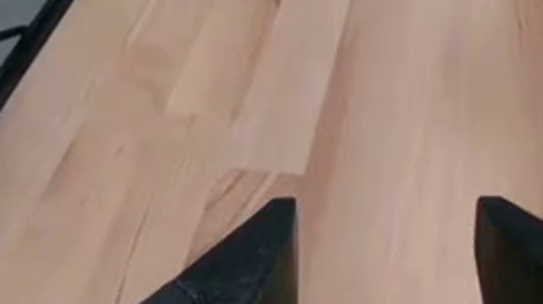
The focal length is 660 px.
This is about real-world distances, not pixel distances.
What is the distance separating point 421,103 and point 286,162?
0.270 ft

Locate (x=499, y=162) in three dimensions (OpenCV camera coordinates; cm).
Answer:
(11.7, 0.5, 33.0)

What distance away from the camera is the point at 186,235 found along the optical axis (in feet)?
1.101

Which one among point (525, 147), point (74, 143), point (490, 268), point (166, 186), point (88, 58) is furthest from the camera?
point (88, 58)

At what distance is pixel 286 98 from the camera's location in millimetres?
381

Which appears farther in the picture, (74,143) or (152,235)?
(74,143)

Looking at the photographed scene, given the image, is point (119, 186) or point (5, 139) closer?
point (119, 186)

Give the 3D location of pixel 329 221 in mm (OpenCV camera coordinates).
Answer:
(29, 34, 326)

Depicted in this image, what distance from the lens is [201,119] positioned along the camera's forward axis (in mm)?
382

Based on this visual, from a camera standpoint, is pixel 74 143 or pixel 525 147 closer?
pixel 525 147

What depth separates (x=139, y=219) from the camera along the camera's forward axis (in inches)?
13.65

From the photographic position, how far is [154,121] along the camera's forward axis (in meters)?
0.388

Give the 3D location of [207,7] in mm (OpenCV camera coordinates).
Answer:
(-42, -98, 445)

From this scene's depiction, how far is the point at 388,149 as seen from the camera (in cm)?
34.6

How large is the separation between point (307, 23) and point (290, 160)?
4.29 inches

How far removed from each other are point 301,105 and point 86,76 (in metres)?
0.140

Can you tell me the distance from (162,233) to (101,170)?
0.059 m

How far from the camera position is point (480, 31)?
39.0 centimetres

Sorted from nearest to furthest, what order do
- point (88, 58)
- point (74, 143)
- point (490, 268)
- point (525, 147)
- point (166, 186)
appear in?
point (490, 268), point (525, 147), point (166, 186), point (74, 143), point (88, 58)

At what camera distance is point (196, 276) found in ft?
0.255

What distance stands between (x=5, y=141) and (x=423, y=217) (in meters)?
0.243

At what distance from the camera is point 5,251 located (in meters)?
0.348

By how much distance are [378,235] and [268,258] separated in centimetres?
24.2
